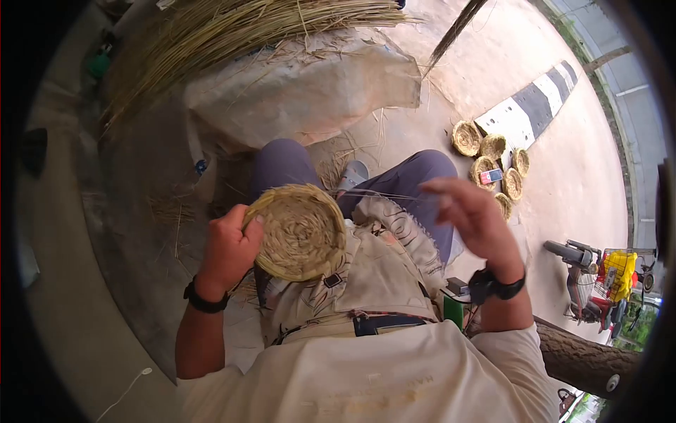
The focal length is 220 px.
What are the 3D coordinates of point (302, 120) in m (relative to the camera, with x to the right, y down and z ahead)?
(-0.102, -0.234, 0.511)

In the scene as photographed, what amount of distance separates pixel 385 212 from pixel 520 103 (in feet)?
4.645

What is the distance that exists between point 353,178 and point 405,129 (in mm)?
361

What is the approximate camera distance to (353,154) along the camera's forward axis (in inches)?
34.85

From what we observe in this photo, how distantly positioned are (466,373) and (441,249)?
1.005ft

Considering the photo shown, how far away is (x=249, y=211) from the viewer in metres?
0.280

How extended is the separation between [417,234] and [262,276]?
338 mm

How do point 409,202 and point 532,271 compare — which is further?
point 532,271

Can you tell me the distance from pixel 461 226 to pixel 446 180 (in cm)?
6.0

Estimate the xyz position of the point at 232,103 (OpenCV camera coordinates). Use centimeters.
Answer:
(-21.8, -21.6, 34.7)

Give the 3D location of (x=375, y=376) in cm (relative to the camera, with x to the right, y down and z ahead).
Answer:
(3.9, 19.4, 19.9)

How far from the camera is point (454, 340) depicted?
9.47 inches

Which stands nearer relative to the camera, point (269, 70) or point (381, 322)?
point (381, 322)

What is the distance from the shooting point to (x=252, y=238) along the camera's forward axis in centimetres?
27.4

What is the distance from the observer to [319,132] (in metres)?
0.552

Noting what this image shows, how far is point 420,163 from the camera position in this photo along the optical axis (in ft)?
1.524

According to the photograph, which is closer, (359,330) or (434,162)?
(359,330)

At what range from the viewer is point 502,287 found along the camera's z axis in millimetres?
246

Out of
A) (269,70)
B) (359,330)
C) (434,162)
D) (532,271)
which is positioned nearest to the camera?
(359,330)

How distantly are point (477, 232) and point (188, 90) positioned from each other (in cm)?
58.8

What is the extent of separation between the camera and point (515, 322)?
253 mm

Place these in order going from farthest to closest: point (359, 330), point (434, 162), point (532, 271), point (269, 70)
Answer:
1. point (532, 271)
2. point (434, 162)
3. point (269, 70)
4. point (359, 330)

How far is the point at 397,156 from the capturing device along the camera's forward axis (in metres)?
0.920
